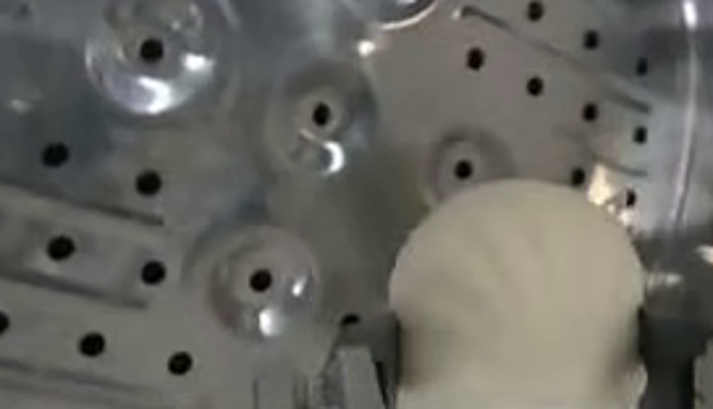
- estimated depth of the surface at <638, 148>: 29.1 cm
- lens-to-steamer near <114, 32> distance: 23.5 cm
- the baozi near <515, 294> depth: 23.1 cm
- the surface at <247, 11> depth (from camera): 24.6 cm
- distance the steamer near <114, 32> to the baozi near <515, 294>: 12.6 cm
